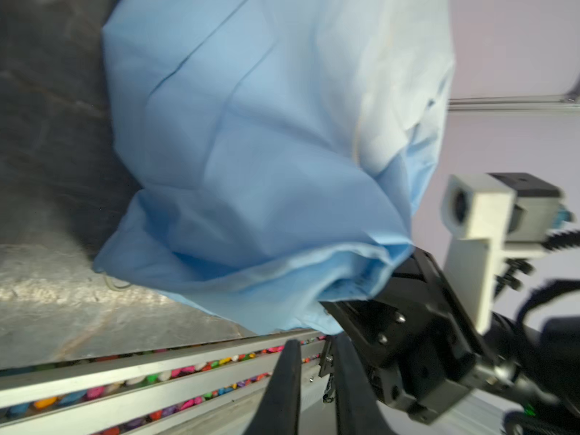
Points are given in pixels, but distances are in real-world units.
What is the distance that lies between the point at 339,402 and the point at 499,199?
0.395 ft

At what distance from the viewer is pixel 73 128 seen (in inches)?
5.30

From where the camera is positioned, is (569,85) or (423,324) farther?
(569,85)

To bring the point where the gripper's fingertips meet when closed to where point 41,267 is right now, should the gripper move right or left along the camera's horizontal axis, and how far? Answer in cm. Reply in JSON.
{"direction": "left", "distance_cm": 13.3}

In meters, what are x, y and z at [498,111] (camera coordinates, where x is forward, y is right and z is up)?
(0.726, 0.677, 0.323)

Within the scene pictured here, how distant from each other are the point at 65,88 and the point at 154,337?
15.5 centimetres

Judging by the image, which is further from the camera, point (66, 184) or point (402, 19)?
point (402, 19)

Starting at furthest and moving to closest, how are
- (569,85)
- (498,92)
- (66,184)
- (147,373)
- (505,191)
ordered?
1. (498,92)
2. (569,85)
3. (147,373)
4. (66,184)
5. (505,191)

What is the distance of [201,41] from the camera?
6.16 inches

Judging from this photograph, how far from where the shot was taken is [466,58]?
25.62 inches

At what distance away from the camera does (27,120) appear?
0.12 meters

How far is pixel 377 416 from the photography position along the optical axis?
0.06 m

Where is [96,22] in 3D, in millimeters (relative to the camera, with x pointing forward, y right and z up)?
(132, -97, 92)

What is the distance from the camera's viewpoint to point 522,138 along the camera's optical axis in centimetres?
68.1

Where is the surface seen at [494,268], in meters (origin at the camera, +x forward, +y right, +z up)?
(0.130, 0.118, -0.027)

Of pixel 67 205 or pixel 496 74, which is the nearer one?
pixel 67 205

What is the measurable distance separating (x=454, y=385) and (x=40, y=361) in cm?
22.5

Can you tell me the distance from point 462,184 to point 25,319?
24.2 cm

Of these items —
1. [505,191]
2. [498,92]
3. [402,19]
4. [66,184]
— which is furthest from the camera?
[498,92]

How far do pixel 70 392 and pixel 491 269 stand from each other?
0.26 metres

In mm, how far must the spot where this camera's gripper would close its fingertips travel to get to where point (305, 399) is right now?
396

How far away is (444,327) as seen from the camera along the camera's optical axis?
146 millimetres

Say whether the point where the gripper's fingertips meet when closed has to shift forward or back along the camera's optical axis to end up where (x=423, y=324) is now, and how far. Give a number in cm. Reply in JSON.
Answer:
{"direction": "forward", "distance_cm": 5.4}

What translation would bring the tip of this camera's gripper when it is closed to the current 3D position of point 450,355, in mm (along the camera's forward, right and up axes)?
(46, 89, -28)

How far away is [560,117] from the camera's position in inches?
25.19

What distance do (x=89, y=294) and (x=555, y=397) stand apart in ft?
1.02

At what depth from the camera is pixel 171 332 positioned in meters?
0.20
